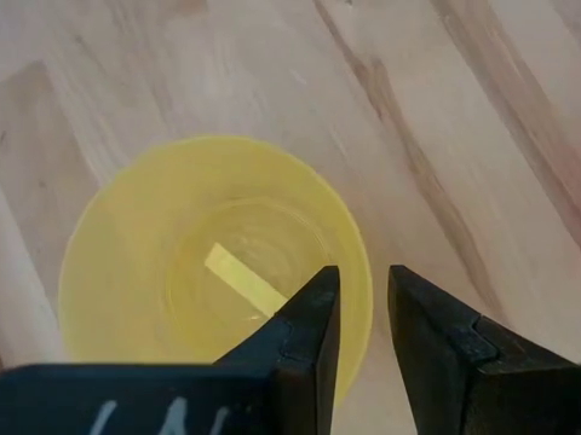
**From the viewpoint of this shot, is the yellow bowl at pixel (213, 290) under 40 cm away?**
yes

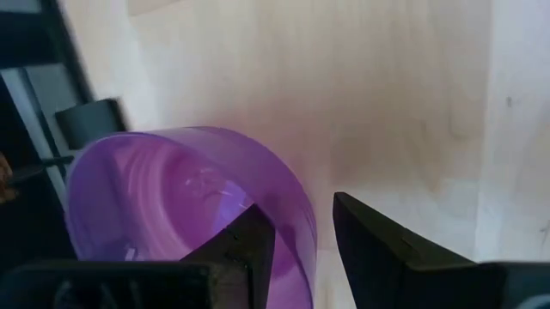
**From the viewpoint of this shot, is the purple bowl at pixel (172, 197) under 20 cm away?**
yes

